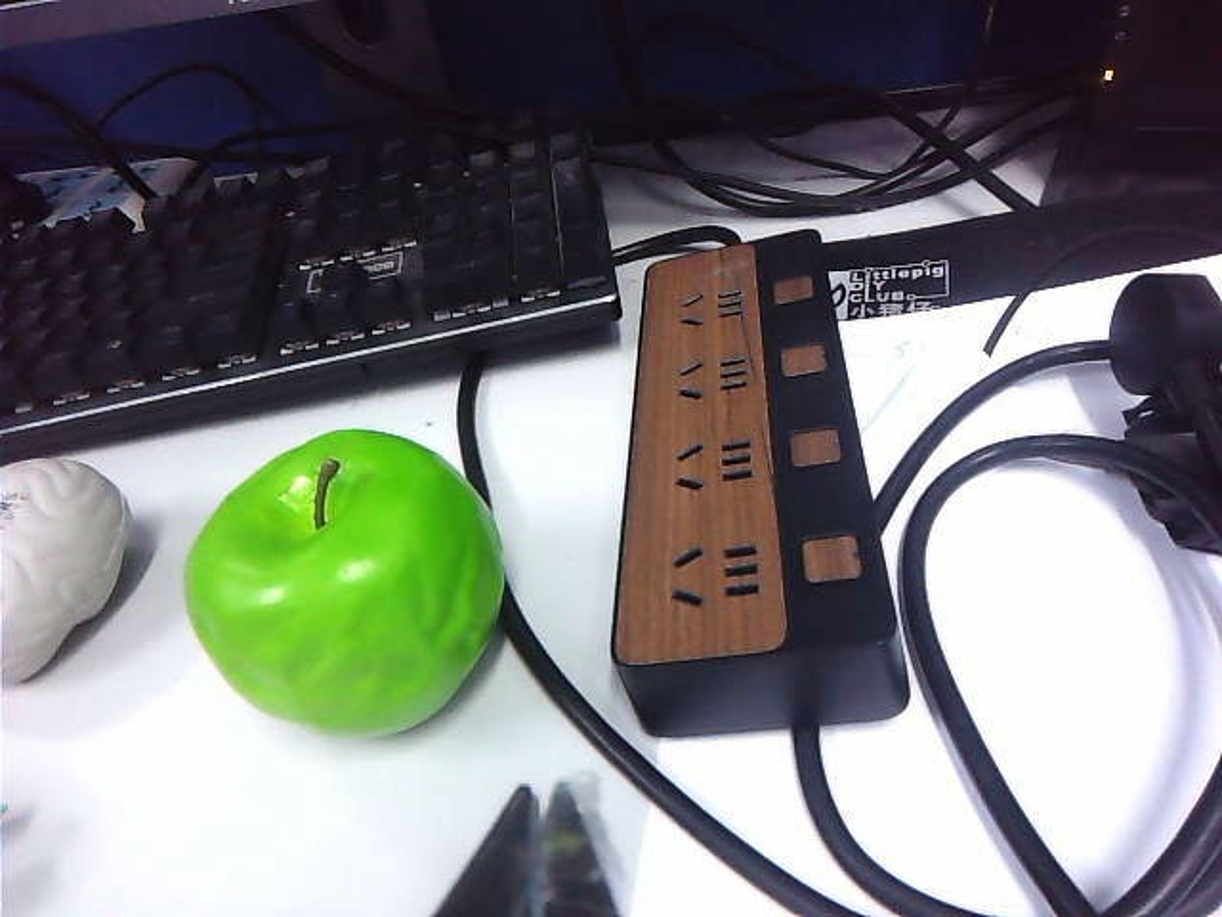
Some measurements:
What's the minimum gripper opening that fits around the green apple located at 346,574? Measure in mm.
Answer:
78
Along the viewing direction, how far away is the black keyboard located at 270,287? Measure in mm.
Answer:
373
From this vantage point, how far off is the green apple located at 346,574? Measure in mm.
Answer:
206
